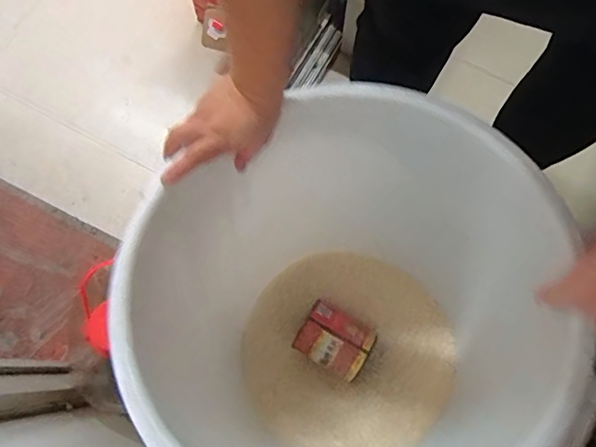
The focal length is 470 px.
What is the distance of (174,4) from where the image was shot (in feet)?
4.02

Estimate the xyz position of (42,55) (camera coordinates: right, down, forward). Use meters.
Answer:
(-0.629, -0.413, 1.161)

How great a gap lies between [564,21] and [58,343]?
101.2cm

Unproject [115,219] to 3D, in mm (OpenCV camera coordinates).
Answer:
(-407, -10, 1054)

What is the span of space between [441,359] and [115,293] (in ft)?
1.84

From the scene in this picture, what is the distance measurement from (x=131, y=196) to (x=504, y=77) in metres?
0.80

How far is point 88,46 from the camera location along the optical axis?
3.863 ft

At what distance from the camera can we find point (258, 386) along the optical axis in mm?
830

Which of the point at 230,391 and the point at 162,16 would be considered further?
the point at 162,16

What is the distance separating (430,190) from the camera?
2.109 feet

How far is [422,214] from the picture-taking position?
0.66 metres

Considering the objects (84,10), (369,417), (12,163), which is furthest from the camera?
(84,10)

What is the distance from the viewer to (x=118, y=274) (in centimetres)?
48.2

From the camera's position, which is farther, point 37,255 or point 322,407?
point 37,255

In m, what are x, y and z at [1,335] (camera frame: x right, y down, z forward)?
(-0.603, 0.229, 0.959)

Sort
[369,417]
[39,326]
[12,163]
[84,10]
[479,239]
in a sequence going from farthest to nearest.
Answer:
[84,10] → [12,163] → [39,326] → [369,417] → [479,239]

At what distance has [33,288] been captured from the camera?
97.6cm

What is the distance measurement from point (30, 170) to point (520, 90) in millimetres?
1018

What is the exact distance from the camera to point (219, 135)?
1.708 feet

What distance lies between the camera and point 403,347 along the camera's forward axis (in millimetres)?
845

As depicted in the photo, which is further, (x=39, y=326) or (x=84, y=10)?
(x=84, y=10)

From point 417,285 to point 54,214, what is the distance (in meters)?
0.78

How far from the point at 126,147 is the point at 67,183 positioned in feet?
0.51
